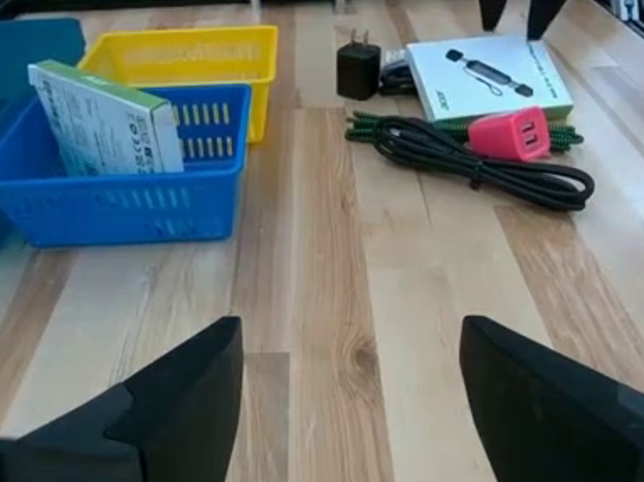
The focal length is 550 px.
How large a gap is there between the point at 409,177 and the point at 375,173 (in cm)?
2.4

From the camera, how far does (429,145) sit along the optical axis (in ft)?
1.270

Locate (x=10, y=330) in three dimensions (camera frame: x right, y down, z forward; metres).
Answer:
(-0.169, 0.048, 0.289)

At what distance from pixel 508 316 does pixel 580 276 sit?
0.057m

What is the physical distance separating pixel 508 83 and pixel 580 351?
231 millimetres

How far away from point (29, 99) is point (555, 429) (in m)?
0.389

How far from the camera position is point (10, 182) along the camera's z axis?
0.293 meters

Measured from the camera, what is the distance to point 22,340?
28.4cm

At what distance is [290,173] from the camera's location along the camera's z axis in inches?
15.73

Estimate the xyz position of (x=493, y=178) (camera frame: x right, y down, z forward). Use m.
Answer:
(0.114, -0.042, 0.368)

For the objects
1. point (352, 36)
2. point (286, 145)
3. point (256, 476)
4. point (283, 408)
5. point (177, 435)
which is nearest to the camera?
point (177, 435)

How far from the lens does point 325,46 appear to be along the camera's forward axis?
1.918 feet

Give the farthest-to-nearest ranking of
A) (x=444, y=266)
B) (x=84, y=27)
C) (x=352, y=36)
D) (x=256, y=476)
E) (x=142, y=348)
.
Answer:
(x=84, y=27), (x=352, y=36), (x=444, y=266), (x=142, y=348), (x=256, y=476)

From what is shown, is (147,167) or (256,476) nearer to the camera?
(256,476)

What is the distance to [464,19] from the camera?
63.9cm

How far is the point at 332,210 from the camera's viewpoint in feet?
1.198

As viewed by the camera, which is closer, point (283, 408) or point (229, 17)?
point (283, 408)

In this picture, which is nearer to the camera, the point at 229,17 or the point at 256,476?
the point at 256,476

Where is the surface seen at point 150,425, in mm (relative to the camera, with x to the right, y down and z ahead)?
(-20, 22, 63)

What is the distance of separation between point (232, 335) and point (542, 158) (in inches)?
13.17

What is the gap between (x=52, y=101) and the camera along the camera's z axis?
1.114 ft

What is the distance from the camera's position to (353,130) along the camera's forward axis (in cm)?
42.8

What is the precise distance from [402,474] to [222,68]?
1.234ft
